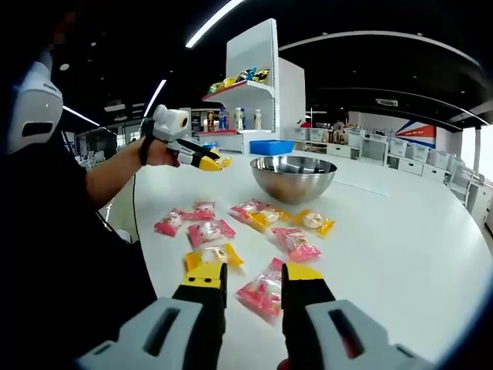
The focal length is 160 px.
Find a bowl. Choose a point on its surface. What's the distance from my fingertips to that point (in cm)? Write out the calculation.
Where the fingertips would meet: pixel (267, 251), depth ≈ 12.8 cm
Bowl: pixel (293, 183), depth ≈ 28.9 cm
Ahead = object depth − fingertip depth = 28.9 − 12.8 = 16.1 cm
Right of the fingertips ≈ 6.0 cm
Down from the fingertips ≈ -5.8 cm
Total distance = √(ahead² + right² + down²) = √(16.1² + 6.0² + (-5.8)²) = 18.1 cm
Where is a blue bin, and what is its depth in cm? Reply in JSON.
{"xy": [270, 146], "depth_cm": 100.8}
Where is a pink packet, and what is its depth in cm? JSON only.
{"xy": [262, 296], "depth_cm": 13.6}
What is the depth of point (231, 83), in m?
1.17
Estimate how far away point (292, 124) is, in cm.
305.1
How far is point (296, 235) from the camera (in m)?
0.22
